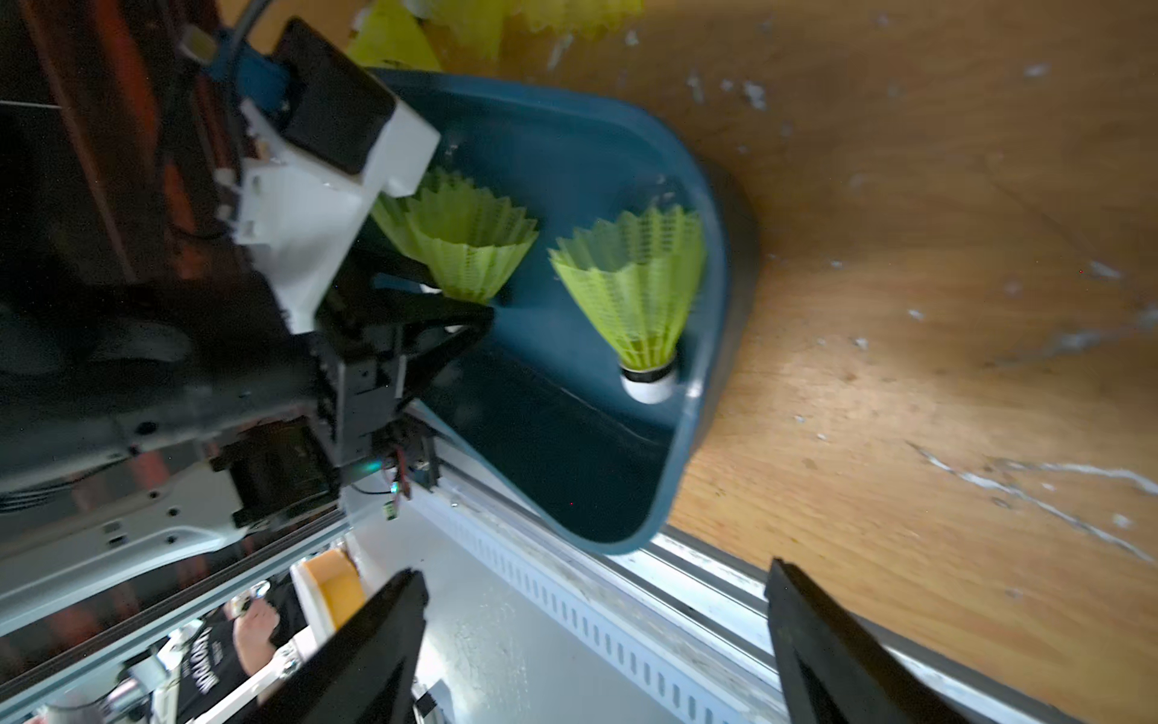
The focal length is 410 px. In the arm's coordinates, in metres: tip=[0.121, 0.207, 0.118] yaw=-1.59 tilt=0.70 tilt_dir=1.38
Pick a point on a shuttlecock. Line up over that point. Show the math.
Shuttlecock: at (629, 267)
Where the gripper would land: (684, 482)
Offset right in the picture: about -0.031 m
Offset up in the picture: about 0.060 m
Picture right, in the arm's axes = (cos(yaw), sin(yaw)) = (cos(-1.59), sin(-1.59)) = (-0.019, -1.000)
Picture up, in the arm's axes = (-sin(yaw), cos(yaw)) = (1.000, -0.019)
Move = offset right * picture right + offset up * picture up = -0.031 * (-0.019, -1.000) + 0.060 * (1.000, -0.019) = (0.061, 0.030) m
New position = tip + move = (0.121, 0.207) + (0.061, 0.030) = (0.182, 0.237) m
Distance to move = sqrt(0.061^2 + 0.030^2) = 0.068 m
Already lined up (within 0.02 m)? 0.068 >= 0.02, so no
